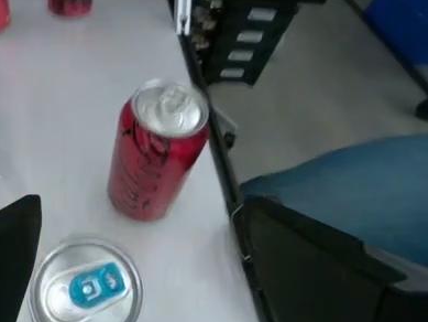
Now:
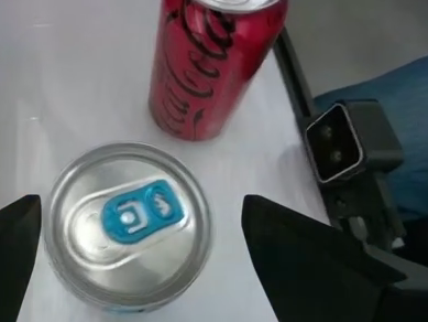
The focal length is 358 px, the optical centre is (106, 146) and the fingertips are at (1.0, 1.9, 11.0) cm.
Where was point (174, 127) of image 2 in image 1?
[127, 210]
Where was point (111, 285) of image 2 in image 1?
out of view
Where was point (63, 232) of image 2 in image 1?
[41, 298]
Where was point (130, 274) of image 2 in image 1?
out of view
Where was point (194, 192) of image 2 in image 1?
[133, 271]
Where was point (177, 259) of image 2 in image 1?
[119, 319]
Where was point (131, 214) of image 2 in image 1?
[89, 287]
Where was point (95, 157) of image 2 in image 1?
[66, 244]
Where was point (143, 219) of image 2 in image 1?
[97, 291]
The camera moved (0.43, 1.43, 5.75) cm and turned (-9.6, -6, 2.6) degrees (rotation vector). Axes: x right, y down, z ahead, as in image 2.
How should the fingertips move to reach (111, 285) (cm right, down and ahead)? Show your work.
In image 1: out of view, so can't triangulate
Depth ≈ 9.8 cm
Right of the camera = (x - centre x) * depth / focal length = (111 - 106) * 9.8 / 358 = 0.1 cm
Down from the camera = (y - centre y) * depth / focal length = (285 - 146) * 9.8 / 358 = 3.8 cm
From the fingertips = (right, down, depth) - fingertips = (0.1, 3.8, 9.8) - (1.0, 1.9, 11.0) = (-0.9, 1.9, -1.2) cm
Between the fingers? maybe
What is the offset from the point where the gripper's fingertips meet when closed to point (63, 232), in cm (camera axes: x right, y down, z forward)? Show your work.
In image 1: (41, 298)
Lens distortion: small
Corrected for the turn = (41, 298) rotated by (9.6, 6, -2.6) degrees = (87, 232)
Disparity in x = 87 - 63 = 24 px
Pixels from centre = 87 - 106 = -19 px
Depth = (focal length * move right - pixels from centre * move ahead) / disparity = (358 * 0.43 - (-19) * 5.75) / 24 = (153.94 - (-109.25)) / 24 = 263.19 / 24 = 11.0 cm
Right of the camera = (x - centre x) * depth / focal length = (63 - 106) * 11.0 / 358 = -1.3 cm
Down from the camera = (y - centre y) * depth / focal length = (232 - 146) * 11.0 / 358 = 2.6 cm
From the fingertips = (right, down, depth) - fingertips = (-1.3, 2.6, 11.0) - (1.0, 1.9, 11.0) = (-2.3, 0.7, 0.0) cm
Between the fingers? maybe
